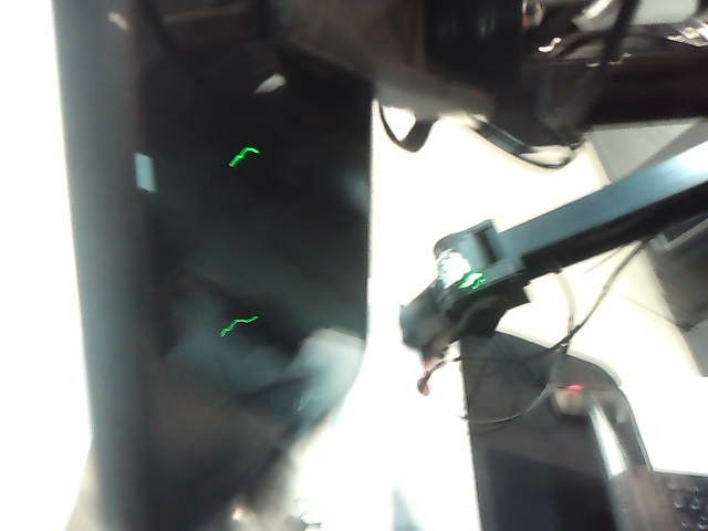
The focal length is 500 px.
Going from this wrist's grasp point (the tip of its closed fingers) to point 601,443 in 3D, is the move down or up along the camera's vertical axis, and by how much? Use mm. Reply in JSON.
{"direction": "down", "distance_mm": 95}

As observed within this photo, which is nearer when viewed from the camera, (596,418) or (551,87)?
(551,87)

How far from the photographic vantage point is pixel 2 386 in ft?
0.958

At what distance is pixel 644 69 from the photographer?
0.269 m

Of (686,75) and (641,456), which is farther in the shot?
(641,456)

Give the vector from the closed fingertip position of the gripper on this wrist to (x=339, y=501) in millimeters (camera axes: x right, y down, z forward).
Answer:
(-9, 134, 274)

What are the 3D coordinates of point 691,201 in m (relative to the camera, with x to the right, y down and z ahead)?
(0.244, -0.048, 0.374)

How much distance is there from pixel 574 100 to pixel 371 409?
0.287 m

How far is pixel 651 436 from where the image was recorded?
662mm

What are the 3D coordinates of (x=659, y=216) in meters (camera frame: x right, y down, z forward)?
(0.225, -0.038, 0.383)

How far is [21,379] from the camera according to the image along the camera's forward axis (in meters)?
0.299

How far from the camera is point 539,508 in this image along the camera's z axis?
0.468 m

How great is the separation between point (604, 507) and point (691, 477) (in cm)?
14.8

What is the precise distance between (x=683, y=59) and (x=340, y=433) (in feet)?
1.104

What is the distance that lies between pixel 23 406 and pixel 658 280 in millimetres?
3040

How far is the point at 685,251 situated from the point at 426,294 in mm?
2729

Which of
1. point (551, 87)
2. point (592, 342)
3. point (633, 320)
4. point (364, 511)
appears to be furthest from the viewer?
point (633, 320)

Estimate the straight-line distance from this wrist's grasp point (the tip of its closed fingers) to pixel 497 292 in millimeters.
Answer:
331

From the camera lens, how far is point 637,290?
260.1cm

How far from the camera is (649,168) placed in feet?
1.259

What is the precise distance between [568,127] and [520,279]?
0.155 meters

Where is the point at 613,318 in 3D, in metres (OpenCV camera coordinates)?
(1.114, 0.228, 2.250)

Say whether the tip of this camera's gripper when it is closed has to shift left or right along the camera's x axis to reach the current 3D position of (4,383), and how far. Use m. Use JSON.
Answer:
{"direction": "left", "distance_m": 0.200}

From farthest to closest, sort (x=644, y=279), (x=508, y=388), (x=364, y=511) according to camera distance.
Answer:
(x=644, y=279)
(x=508, y=388)
(x=364, y=511)

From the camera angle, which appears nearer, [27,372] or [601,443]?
[27,372]

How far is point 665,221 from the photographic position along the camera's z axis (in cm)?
38.9

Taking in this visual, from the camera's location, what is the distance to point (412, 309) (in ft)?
1.615
